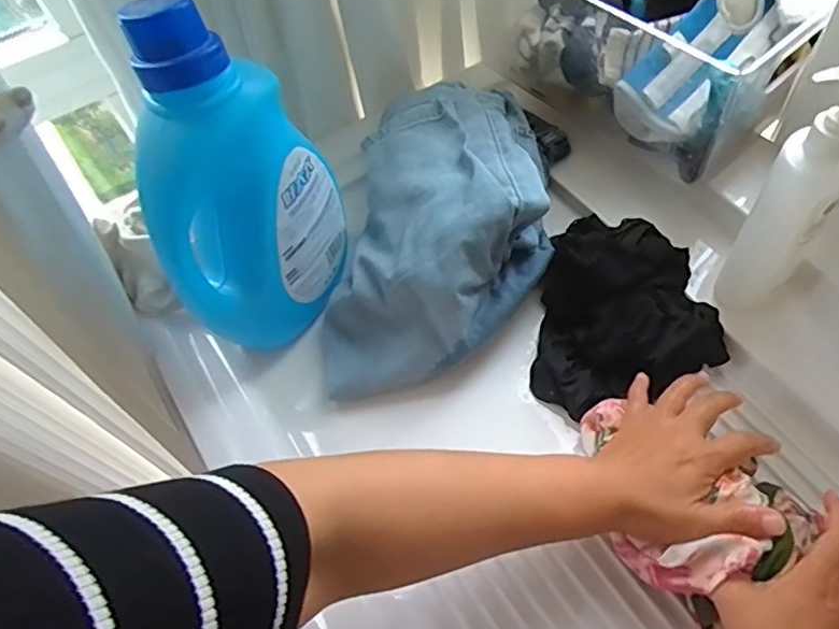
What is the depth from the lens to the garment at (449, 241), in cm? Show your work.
Edges: (456, 82), (382, 393)
Physical size across the view ≈ 30.9 cm
Apparent size = sqrt((456 - 382)^2 + (393 - 82)^2) = 320 px
Focal length ≈ 620 px
Distance from the camera = focal length * physical size / apparent size = 620 * 30.9 / 320 = 59.9 cm
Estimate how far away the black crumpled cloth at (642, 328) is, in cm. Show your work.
Edges: (578, 218), (578, 421)
Physical size across the view ≈ 18.3 cm
Apparent size = 421 - 218 = 203 px
Distance from the camera = focal length * physical size / apparent size = 620 * 18.3 / 203 = 55.9 cm
